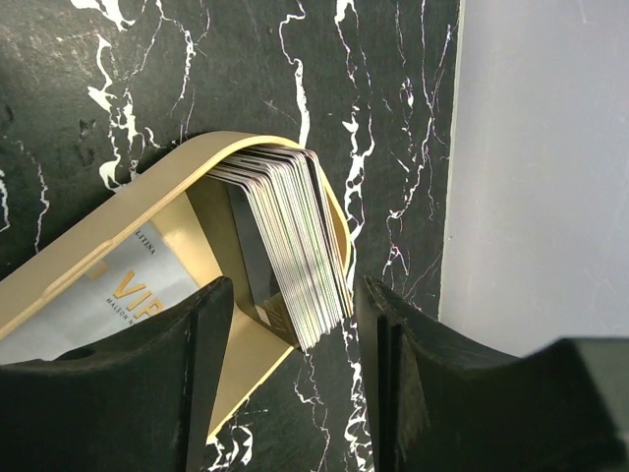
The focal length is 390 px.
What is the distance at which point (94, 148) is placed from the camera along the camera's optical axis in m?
0.149

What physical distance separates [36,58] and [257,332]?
5.73 inches

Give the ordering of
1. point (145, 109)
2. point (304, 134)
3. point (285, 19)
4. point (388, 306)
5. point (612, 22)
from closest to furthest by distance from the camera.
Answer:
point (388, 306)
point (145, 109)
point (285, 19)
point (304, 134)
point (612, 22)

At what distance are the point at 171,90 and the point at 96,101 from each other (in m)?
0.029

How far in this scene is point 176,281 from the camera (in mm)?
181

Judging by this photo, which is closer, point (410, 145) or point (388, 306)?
point (388, 306)

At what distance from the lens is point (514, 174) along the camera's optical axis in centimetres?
32.5

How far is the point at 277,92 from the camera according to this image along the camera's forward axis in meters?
0.194

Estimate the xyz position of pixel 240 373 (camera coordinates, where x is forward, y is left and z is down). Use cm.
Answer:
(18.8, 3.6, 6.5)

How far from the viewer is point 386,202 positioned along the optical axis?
276 mm

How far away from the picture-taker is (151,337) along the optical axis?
0.078 m

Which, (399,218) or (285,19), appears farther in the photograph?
(399,218)

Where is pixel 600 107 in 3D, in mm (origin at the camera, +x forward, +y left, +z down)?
(265, -197, -91)

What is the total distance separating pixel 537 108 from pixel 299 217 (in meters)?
0.247

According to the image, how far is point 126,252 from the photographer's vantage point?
163mm

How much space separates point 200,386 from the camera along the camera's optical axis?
0.101 meters

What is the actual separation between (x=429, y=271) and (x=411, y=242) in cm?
5.0

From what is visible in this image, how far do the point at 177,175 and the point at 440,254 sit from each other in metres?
0.269

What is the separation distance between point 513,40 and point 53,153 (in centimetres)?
31.2

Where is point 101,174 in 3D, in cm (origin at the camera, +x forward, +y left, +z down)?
(15.3, 8.5, -2.6)

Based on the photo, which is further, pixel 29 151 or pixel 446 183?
pixel 446 183

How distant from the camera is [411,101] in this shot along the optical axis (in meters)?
0.261

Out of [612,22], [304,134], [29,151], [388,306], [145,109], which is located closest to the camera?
[388,306]
